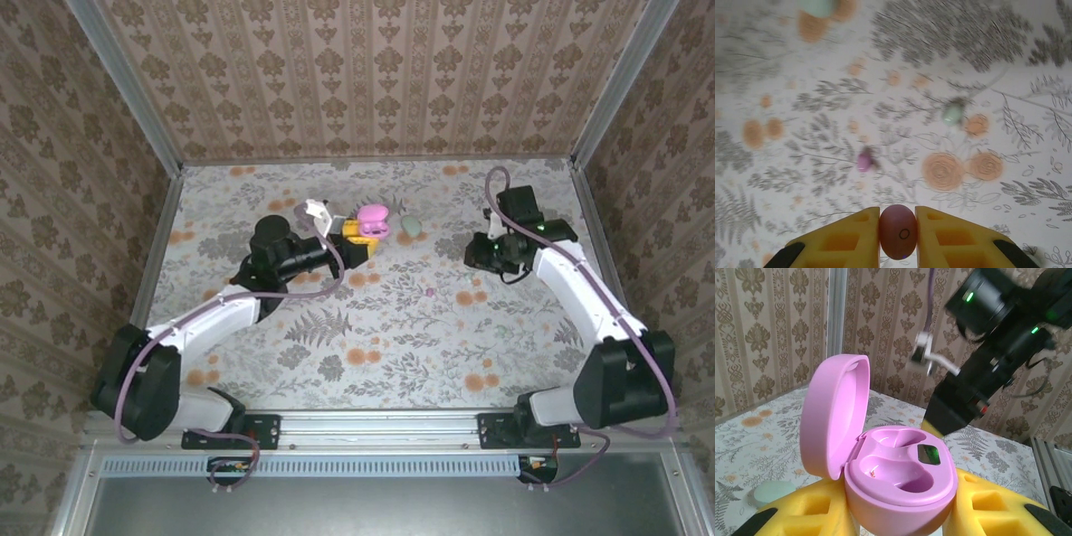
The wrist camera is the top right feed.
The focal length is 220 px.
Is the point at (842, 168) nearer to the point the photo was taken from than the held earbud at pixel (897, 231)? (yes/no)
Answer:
no
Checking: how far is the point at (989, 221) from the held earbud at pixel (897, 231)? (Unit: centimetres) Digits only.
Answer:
16.1
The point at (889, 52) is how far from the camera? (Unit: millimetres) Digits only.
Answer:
221
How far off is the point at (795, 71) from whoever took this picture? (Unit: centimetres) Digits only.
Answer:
26.4
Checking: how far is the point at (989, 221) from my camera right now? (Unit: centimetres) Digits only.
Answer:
20.5
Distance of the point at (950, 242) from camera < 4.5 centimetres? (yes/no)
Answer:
no
